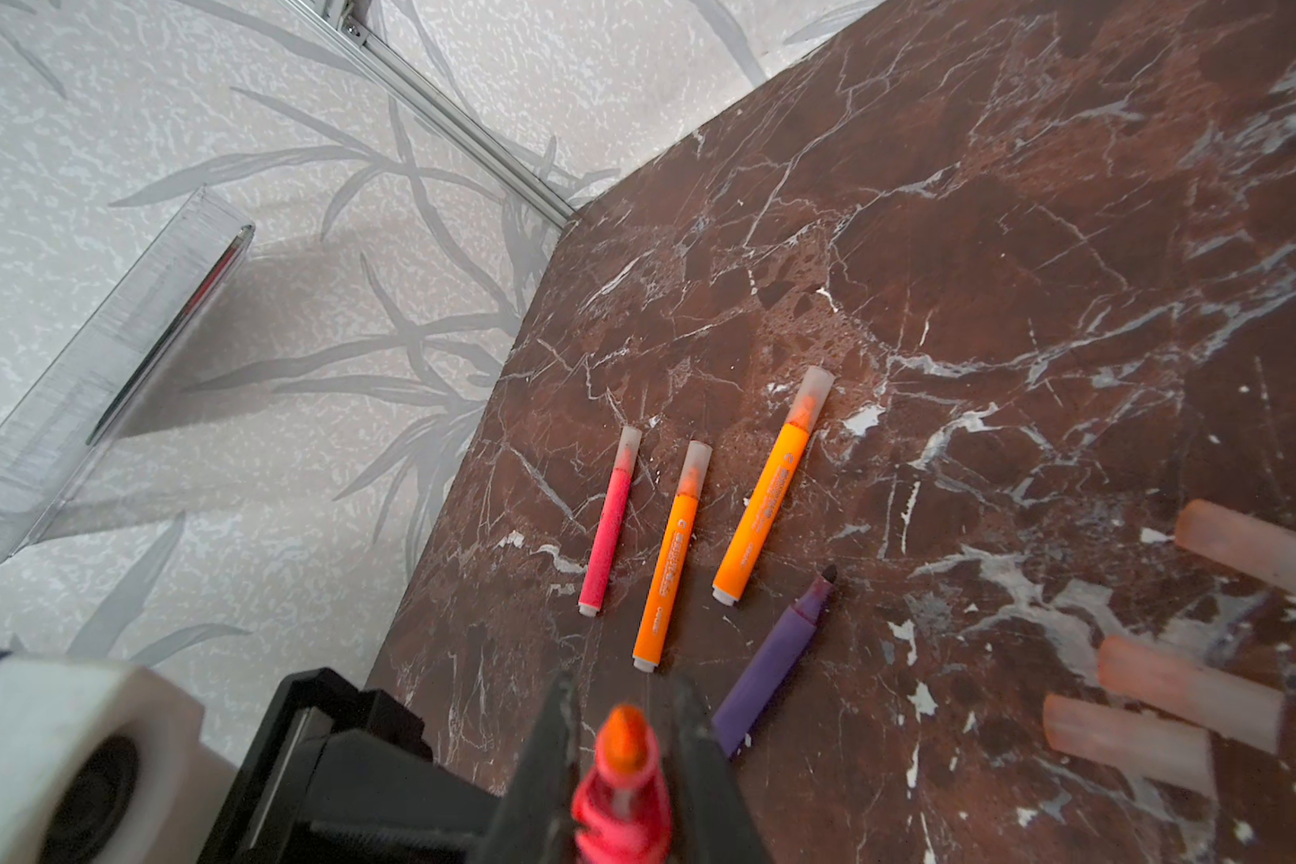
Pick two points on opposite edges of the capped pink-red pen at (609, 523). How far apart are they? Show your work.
Actual span ≈ 13.4 cm
Endpoints: (587, 614), (634, 427)
Span in pixels = √((634 - 587)² + (614 - 427)²) = 193 px
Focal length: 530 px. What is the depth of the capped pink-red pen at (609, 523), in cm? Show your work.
Distance = focal length × actual span / span in pixels = 530 × 13.4 / 193 = 36.8 cm
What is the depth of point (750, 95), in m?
0.56
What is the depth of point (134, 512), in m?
0.56
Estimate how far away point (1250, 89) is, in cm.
21.7
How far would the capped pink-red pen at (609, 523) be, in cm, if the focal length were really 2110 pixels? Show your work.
Distance = focal length × actual span / span in pixels = 2110 × 13.4 / 193 = 146.5 cm
